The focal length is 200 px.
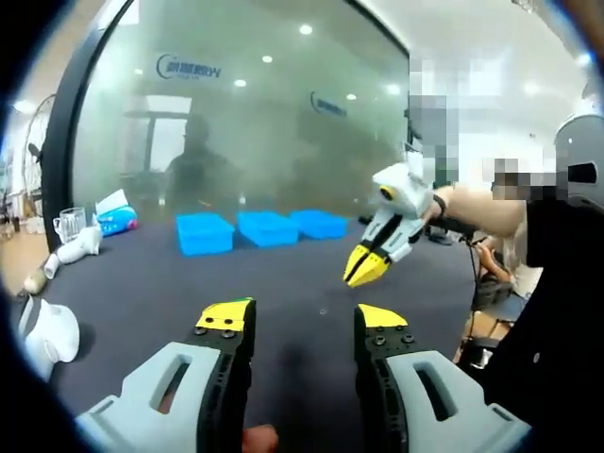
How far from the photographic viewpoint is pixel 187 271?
293mm

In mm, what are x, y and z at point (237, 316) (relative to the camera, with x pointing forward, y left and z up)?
(83, 34, -46)

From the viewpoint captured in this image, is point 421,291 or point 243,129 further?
point 243,129

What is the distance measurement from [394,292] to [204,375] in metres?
0.324

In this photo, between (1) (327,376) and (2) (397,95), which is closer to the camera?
(1) (327,376)

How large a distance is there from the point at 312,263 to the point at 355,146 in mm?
780

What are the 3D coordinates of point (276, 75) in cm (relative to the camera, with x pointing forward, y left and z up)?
(63.3, 12.4, 56.5)

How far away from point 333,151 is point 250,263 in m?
0.702

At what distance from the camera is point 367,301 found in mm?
277

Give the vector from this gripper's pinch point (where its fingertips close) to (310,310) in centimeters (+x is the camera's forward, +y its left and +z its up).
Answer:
(12.3, -0.6, -7.0)

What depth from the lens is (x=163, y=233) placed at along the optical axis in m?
0.445

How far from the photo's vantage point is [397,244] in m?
0.251

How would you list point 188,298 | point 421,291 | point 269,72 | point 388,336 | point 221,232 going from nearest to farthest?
point 388,336 < point 188,298 < point 421,291 < point 221,232 < point 269,72

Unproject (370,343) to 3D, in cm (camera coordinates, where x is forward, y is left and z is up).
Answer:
(6.7, -2.5, -5.0)

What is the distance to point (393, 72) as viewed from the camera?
41.74 inches

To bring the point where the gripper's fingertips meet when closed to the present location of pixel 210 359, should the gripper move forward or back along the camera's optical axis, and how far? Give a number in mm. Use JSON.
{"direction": "back", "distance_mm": 71}

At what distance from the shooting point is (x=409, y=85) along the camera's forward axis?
115.1 centimetres

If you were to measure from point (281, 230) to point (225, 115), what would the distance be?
444mm

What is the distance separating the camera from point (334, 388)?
12.8 cm

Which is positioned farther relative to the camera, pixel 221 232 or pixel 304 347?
pixel 221 232

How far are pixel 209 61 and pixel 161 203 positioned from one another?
0.509 meters

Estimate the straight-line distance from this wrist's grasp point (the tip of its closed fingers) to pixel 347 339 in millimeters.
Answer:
121

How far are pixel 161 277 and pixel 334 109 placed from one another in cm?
92.7

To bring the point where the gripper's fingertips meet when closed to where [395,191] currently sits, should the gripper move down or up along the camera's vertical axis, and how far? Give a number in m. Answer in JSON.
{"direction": "up", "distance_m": 0.088}

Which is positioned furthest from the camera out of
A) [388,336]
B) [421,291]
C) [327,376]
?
[421,291]

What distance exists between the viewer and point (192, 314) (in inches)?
7.69

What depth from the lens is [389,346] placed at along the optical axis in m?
0.064
